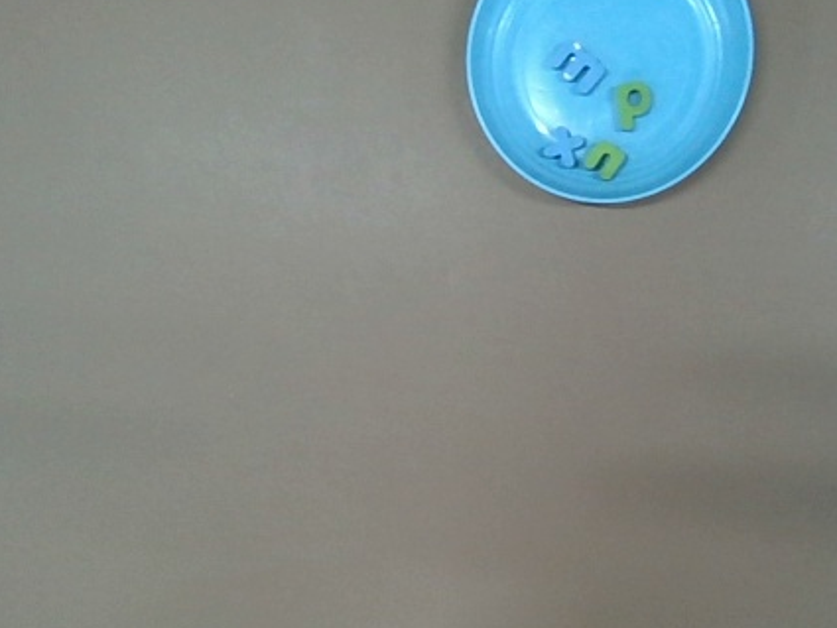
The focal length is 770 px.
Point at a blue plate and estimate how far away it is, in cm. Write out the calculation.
Location: (613, 34)
Edge pixels: (467, 57), (753, 57)
Size in pixels = 753 - 467 = 286 px
Physical size ≈ 19.9 cm
Depth = focal length · physical size / size in pixels = 770 · 19.9 / 286 = 53.6 cm
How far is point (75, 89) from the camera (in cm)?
59.0
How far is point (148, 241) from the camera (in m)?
0.607
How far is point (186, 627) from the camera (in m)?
0.666
